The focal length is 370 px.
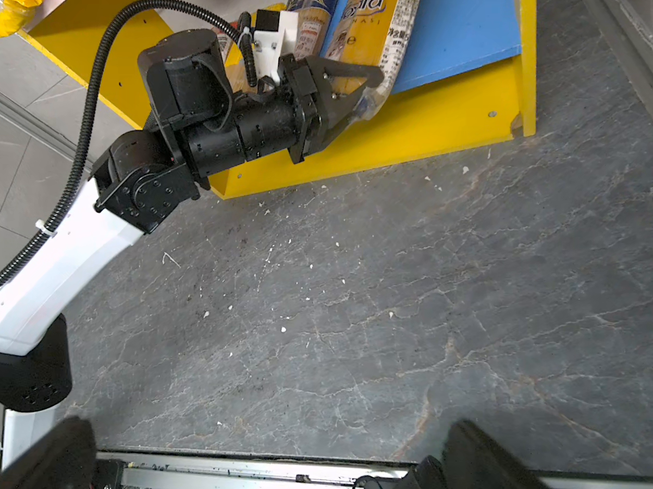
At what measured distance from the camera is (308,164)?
0.632 m

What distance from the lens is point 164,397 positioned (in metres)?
0.585

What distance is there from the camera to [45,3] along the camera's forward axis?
337mm

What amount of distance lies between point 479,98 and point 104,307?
794 millimetres

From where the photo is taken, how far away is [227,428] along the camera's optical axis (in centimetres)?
52.1

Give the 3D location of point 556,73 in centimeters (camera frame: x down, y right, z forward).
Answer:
(-21.0, 29.2, 51.7)

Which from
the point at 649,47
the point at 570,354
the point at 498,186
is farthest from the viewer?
the point at 649,47

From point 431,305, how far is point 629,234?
201 millimetres

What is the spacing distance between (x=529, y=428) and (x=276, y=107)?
37.7cm

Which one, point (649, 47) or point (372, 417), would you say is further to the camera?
point (649, 47)

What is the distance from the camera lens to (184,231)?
0.720m

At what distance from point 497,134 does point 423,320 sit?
0.808ft

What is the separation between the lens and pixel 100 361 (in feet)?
2.243

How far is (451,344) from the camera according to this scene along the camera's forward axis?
0.448m

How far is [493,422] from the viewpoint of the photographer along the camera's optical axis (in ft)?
1.338

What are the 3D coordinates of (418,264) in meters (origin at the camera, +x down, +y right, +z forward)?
(0.023, 0.113, 0.497)

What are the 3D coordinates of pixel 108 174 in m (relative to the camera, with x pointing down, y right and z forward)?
(-0.060, -0.199, 0.303)

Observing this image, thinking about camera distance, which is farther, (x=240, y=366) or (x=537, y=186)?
(x=240, y=366)

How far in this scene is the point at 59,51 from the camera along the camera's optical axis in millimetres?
406

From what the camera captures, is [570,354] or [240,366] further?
[240,366]

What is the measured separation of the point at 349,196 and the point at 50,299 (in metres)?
0.414

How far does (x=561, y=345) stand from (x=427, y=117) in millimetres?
321

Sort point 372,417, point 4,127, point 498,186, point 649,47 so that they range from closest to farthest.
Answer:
point 372,417
point 498,186
point 649,47
point 4,127
